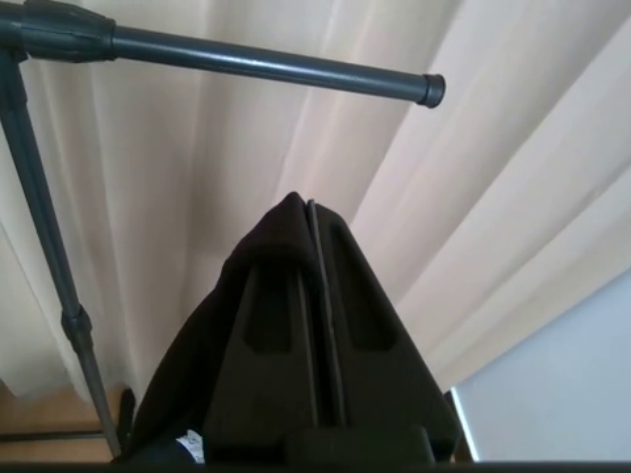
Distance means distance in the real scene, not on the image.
distance from the point at (417, 313) to the point at (15, 392) is roughly 1075 mm
Given the point at (47, 116) and the point at (577, 151), the farther one from the lens is the point at (577, 151).
The z-distance from the camera to the point at (444, 315) is 1036 mm.
The distance from the camera to the point at (15, 392) comes out to 1072 mm.
The point at (47, 116) lies at a distance from the point at (564, 435) of about 1247 mm.
The segment joining the point at (104, 313) and the point at (444, 315) has a length of 776 mm.
